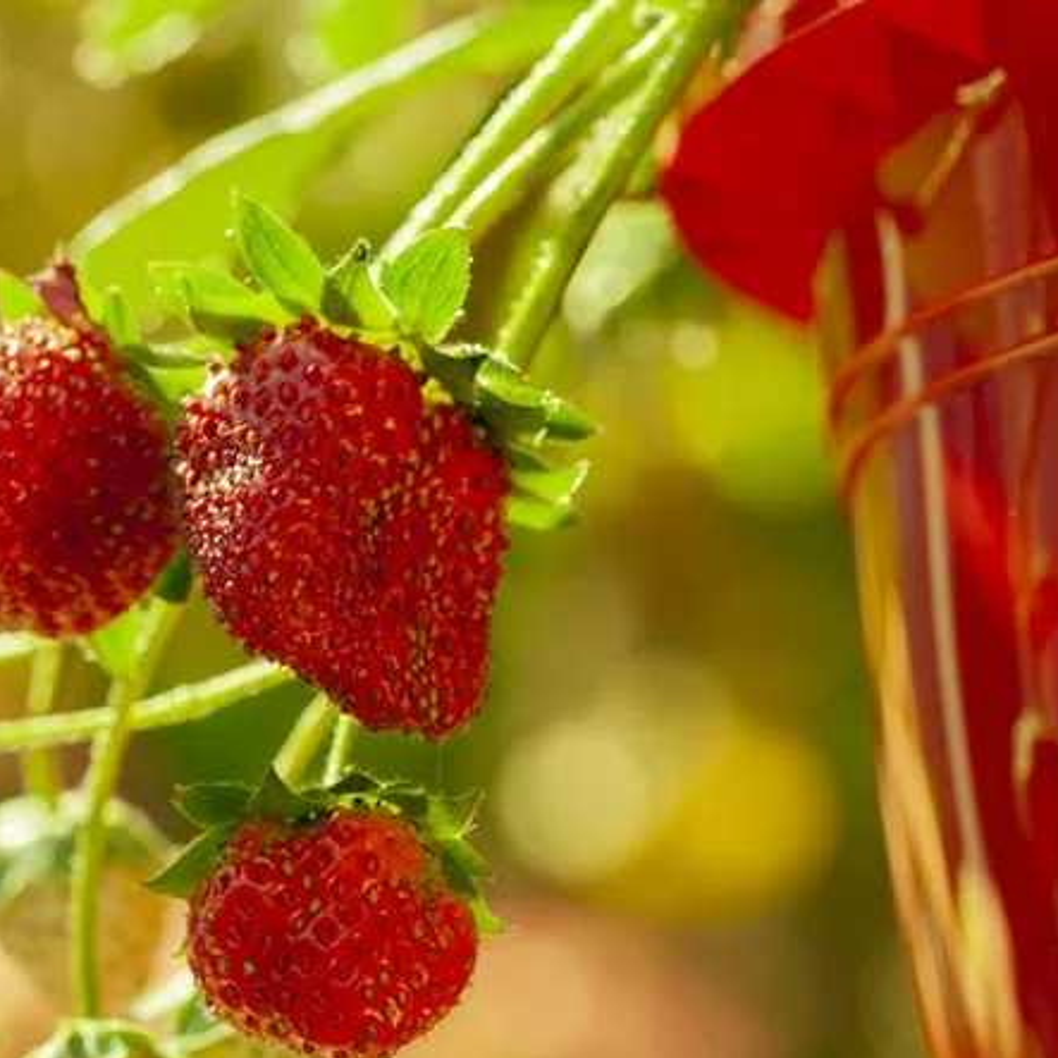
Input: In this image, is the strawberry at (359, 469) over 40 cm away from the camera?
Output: no
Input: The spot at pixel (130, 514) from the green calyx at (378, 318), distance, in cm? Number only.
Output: 2.5
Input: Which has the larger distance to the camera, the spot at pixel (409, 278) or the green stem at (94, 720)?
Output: green stem at (94, 720)
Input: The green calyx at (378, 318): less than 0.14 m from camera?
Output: no
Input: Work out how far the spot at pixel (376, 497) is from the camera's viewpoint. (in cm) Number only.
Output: 26.9
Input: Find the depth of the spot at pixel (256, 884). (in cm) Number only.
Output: 27.4
